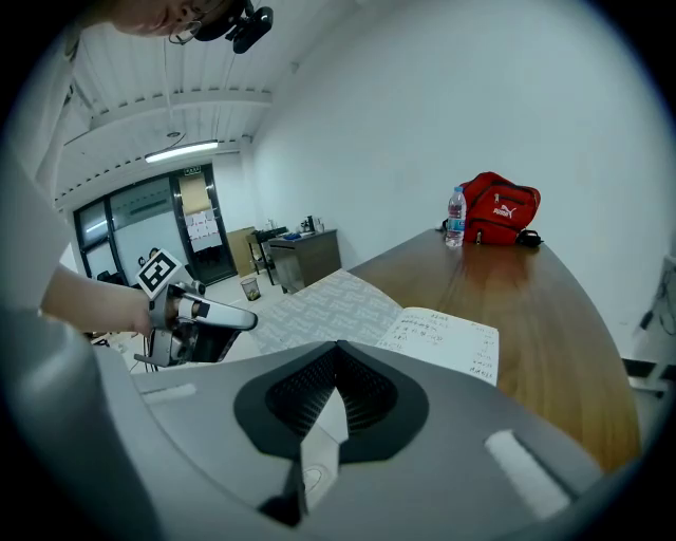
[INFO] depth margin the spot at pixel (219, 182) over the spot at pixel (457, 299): 241 centimeters
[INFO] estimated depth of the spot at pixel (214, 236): 304 centimeters
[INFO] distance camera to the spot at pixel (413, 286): 32 centimeters
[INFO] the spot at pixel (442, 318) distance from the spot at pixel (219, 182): 405 centimeters
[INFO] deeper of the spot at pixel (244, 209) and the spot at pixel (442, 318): the spot at pixel (244, 209)
